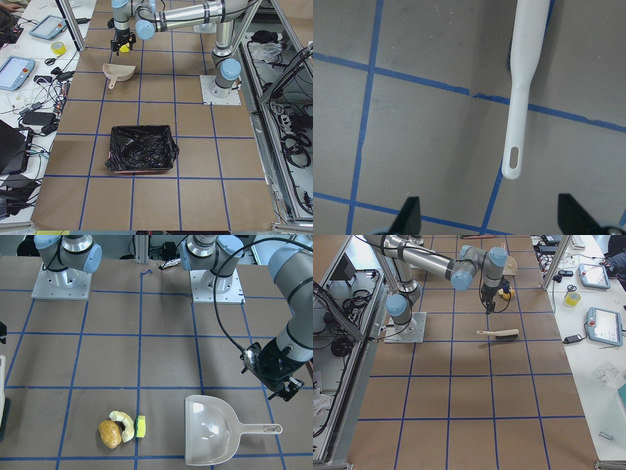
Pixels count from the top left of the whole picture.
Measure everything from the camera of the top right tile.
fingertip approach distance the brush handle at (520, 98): 13.3 cm
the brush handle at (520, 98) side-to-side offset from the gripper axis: 5.0 cm right
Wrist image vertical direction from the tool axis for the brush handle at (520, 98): up
